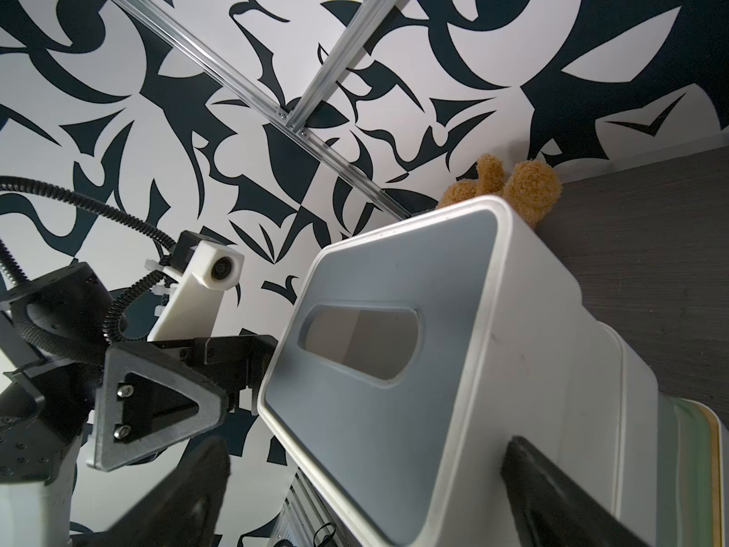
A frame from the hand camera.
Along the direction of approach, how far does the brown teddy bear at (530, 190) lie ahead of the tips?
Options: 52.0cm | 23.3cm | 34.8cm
34.8cm
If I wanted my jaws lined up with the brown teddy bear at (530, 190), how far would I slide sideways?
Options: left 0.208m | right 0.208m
right 0.208m
